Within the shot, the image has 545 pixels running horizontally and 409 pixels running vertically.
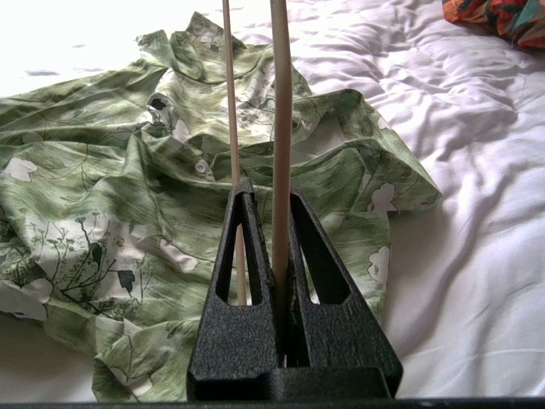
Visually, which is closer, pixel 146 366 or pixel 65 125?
pixel 146 366

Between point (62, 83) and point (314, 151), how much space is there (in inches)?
14.19

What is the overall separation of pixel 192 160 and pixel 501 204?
35.5cm

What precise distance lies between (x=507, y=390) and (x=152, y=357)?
11.47 inches

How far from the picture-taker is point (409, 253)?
38.7 cm

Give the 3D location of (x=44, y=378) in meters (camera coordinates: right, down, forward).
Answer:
(-0.185, 0.142, 0.277)

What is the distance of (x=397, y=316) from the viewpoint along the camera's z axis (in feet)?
1.121

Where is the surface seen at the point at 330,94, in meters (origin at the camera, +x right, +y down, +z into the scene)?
(0.074, -0.144, 0.484)

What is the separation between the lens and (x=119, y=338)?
294 millimetres

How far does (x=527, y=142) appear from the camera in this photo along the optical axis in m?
0.512

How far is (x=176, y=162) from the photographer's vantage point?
0.382 m

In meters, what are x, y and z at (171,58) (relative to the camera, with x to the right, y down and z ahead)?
(-0.153, -0.219, 0.533)

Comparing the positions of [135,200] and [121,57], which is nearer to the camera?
[135,200]

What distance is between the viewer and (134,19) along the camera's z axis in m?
0.632

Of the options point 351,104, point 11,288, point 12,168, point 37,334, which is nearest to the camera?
point 11,288

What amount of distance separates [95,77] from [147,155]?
184 millimetres

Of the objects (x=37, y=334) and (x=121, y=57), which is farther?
(x=121, y=57)

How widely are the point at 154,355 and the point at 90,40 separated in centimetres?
53.0

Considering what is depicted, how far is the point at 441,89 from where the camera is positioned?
580 millimetres

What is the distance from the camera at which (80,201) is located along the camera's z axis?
356 mm

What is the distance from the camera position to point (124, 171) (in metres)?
0.370

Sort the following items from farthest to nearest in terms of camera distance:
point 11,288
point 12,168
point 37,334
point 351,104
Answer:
point 351,104 → point 12,168 → point 37,334 → point 11,288

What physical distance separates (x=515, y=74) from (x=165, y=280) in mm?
628
